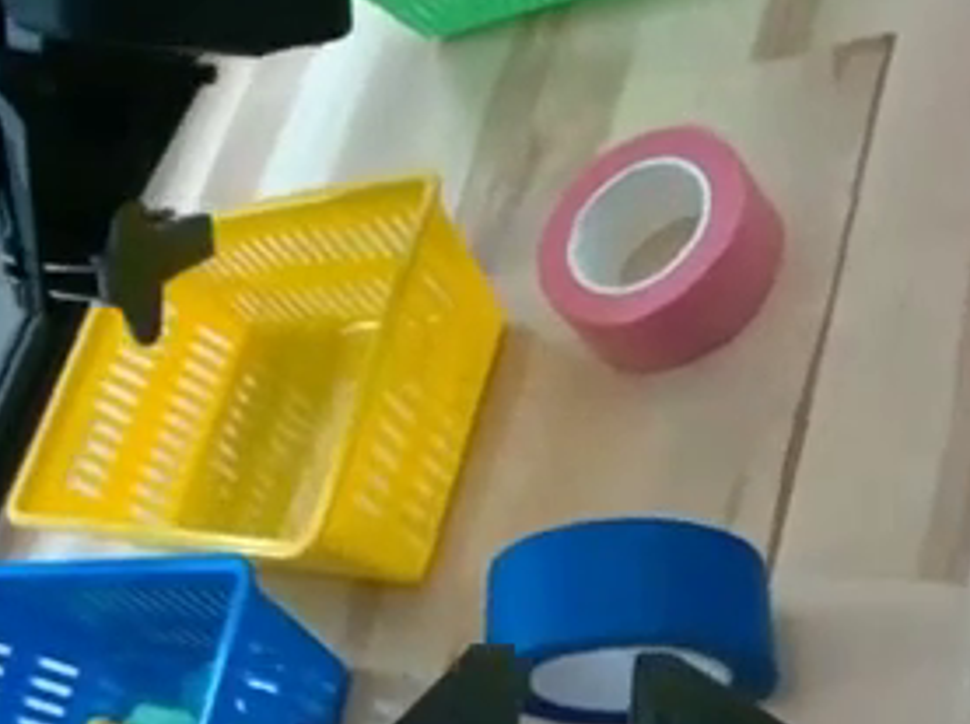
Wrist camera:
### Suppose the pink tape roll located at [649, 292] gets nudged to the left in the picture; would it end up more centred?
yes

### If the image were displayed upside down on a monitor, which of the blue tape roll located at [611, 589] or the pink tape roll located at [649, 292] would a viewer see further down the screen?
the pink tape roll

